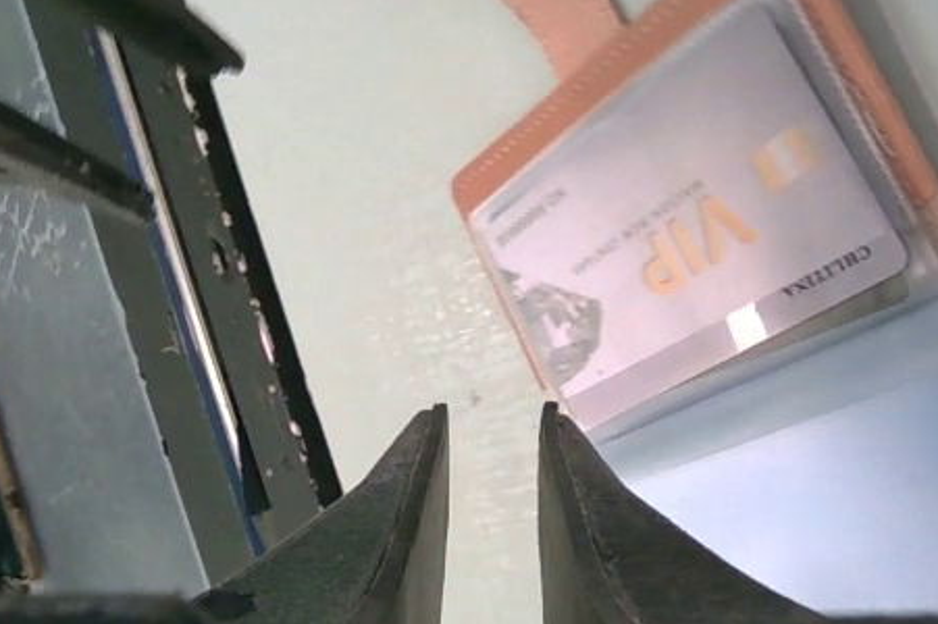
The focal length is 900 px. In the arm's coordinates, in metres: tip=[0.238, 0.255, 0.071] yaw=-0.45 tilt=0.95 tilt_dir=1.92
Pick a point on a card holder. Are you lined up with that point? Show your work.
Card holder: pixel (716, 229)
Where the gripper would land if it went straight down: (682, 354)
Offset right in the image ≈ 0.005 m
Offset up in the image ≈ 0.027 m
Image right, in the arm's axes = (cos(yaw), sin(yaw)) = (cos(-0.45), sin(-0.45)) = (0.900, -0.435)
Image up, in the arm's axes = (-sin(yaw), cos(yaw)) = (0.435, 0.900)
Move = offset right * image right + offset up * image up = 0.005 * (0.900, -0.435) + 0.027 * (0.435, 0.900) = (0.016, 0.022) m
New position = tip + move = (0.238, 0.255) + (0.016, 0.022) = (0.254, 0.277) m
Length of the move = sqrt(0.016^2 + 0.022^2) = 0.027 m
Lined up (within 0.02 m)? 0.027 >= 0.02, so no
